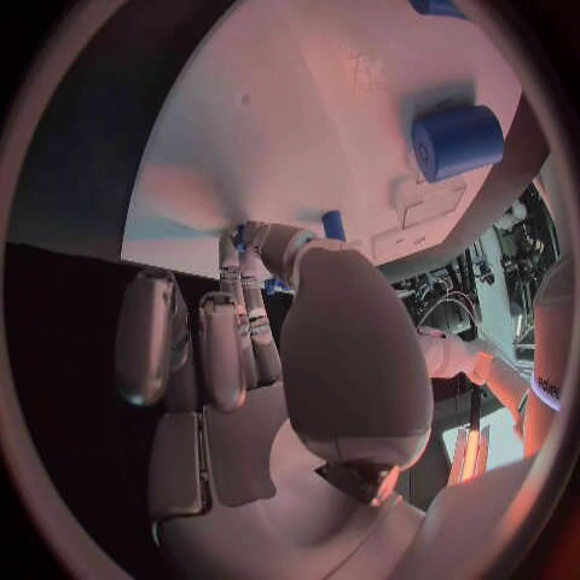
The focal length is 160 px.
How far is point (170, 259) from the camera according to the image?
0.153 m

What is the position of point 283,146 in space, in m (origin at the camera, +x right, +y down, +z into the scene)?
(-0.002, -0.062, 0.077)

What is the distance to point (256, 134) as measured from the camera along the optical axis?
2.66 inches

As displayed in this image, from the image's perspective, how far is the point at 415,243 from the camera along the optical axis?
0.218 meters

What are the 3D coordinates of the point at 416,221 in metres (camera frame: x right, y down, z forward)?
(0.137, -0.057, 0.135)

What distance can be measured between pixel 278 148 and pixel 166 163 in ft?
0.206

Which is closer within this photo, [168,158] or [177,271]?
[168,158]

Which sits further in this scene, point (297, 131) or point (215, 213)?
point (215, 213)

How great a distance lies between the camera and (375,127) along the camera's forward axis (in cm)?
6.8

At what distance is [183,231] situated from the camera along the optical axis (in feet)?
0.388

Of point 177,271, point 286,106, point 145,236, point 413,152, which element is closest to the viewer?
point 286,106

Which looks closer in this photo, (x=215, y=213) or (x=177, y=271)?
(x=215, y=213)

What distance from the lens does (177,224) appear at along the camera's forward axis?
0.355 ft

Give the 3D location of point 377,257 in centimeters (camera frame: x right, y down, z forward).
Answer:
(16.3, -4.4, 26.4)

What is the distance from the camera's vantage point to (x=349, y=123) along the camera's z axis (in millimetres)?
67

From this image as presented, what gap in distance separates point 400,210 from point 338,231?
7.2cm

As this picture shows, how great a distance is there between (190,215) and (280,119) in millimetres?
84

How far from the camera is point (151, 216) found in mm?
92

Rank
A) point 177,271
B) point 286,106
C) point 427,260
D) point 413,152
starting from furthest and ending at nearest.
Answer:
point 427,260
point 177,271
point 413,152
point 286,106

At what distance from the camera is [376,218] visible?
157 millimetres

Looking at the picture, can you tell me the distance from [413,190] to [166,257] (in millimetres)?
246

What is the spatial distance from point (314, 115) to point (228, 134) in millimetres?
43

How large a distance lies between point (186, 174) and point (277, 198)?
0.063 meters
